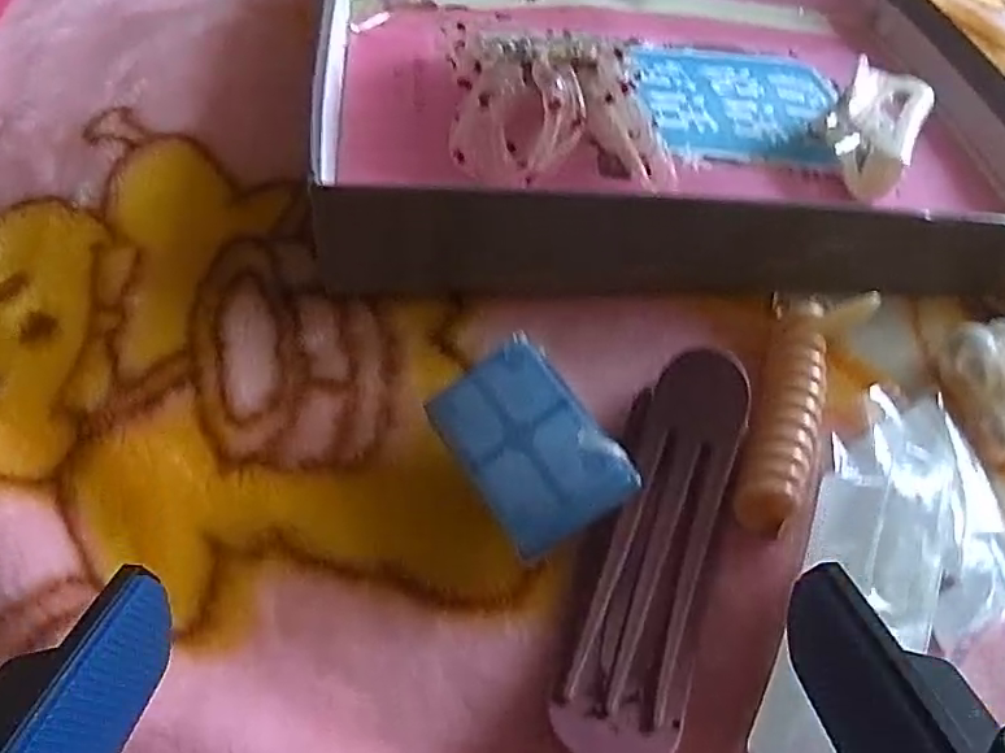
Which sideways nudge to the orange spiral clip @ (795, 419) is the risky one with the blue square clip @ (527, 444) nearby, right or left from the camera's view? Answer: left
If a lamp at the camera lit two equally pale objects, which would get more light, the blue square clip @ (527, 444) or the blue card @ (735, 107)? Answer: the blue square clip
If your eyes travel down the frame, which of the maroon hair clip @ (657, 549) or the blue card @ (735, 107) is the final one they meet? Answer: the maroon hair clip
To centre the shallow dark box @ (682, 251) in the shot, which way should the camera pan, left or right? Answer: right
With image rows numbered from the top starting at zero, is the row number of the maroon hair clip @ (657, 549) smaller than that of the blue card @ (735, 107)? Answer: no
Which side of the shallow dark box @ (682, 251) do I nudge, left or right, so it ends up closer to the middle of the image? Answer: right
